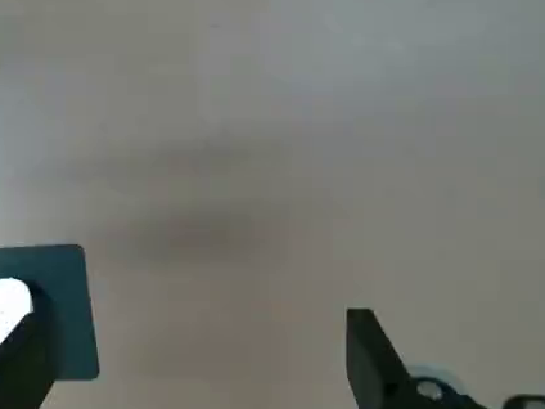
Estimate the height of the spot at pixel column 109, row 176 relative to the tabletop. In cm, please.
0.0 cm.
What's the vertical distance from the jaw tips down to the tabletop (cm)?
37.1 cm.
